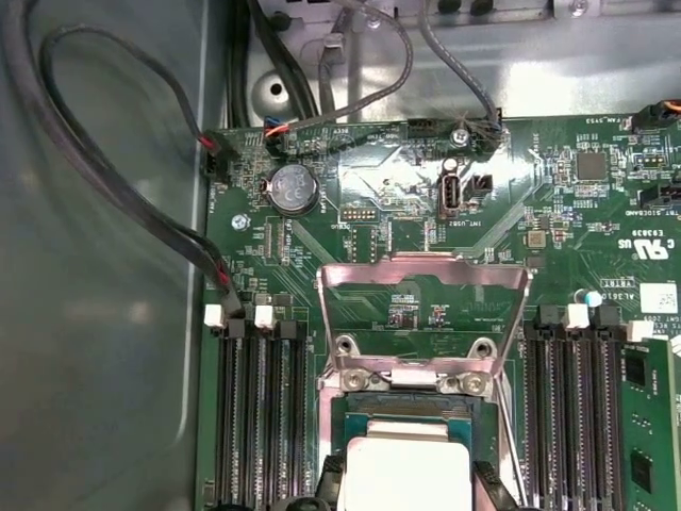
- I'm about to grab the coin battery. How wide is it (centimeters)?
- 2.0 centimeters
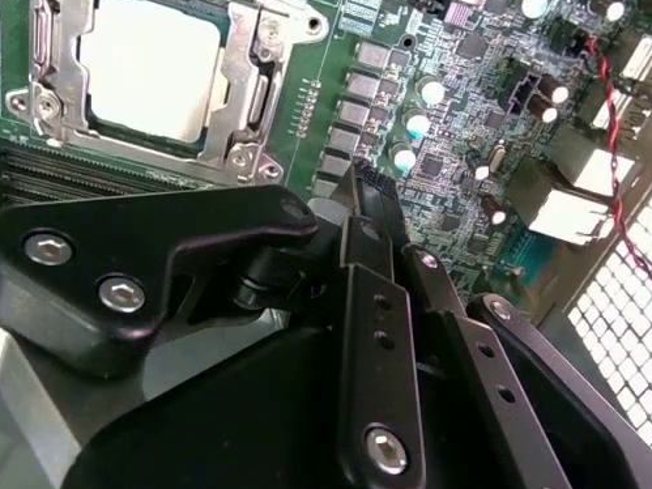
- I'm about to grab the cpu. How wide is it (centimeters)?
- 4.4 centimeters
